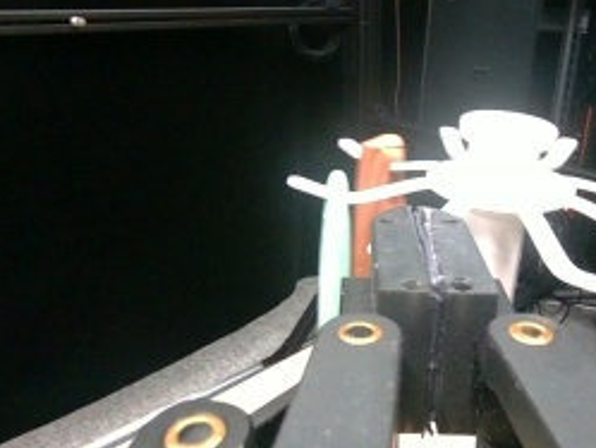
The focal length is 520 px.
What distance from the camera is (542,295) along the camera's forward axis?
1888 millimetres

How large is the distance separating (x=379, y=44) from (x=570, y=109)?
0.880 metres

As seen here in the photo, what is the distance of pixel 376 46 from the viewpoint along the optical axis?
1438mm

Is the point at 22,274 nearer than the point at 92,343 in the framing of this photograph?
Yes

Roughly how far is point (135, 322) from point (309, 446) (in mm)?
1445

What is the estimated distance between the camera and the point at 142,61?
1207 mm

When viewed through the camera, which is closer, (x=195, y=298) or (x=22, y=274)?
(x=22, y=274)

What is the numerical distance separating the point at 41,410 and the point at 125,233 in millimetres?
462

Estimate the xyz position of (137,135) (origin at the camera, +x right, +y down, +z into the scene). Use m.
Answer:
(-0.365, -0.205, 1.257)

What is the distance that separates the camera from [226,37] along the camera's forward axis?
4.333 feet

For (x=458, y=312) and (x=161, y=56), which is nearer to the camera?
(x=458, y=312)

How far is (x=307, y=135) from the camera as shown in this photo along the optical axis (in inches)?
63.18

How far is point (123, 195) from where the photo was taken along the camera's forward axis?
1281 millimetres

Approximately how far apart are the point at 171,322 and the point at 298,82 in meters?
0.762

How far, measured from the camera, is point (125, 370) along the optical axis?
1.438 m

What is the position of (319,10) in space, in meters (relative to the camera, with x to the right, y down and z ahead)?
(0.060, -0.566, 1.377)

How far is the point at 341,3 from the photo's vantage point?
4.627 ft

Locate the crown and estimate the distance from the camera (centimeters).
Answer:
(503, 171), 13.1 centimeters
